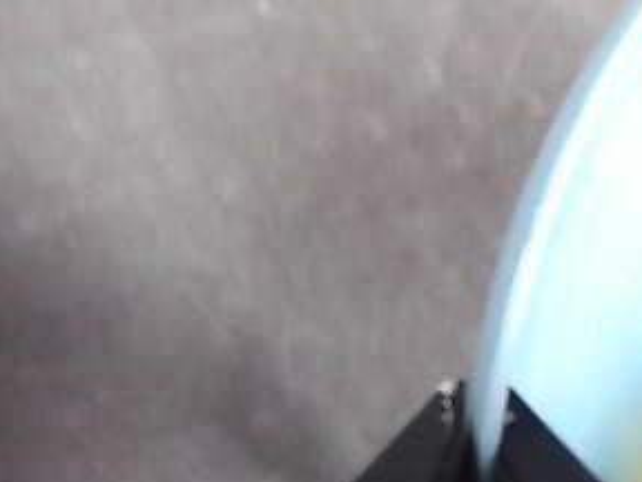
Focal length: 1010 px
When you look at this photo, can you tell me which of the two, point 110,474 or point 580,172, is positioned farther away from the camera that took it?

Point 110,474 is the farther one.

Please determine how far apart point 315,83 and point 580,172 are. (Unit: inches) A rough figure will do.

Somewhere around 11 in.

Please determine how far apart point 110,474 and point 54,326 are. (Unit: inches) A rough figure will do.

It comes to 2 in.

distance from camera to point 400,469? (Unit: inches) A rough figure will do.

The depth is 4 in.

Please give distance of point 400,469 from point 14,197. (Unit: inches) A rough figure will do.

It comes to 11 in.

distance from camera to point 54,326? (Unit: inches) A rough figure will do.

About 13 in.

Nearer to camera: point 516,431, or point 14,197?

Point 516,431 is the nearer one.

